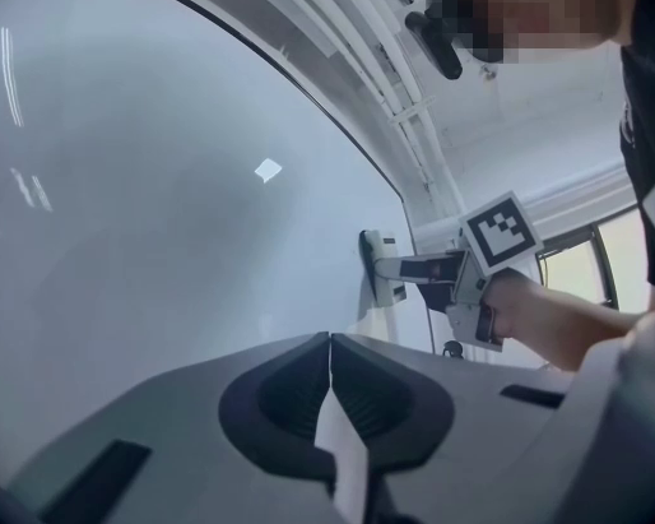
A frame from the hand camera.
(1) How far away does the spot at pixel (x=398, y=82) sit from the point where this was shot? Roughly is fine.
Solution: 98 centimetres, roughly.
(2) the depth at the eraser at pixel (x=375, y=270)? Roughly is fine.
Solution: 26 centimetres or so.
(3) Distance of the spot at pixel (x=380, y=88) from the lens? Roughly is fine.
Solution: Close to 99 centimetres.
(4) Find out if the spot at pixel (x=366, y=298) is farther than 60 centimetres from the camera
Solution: No
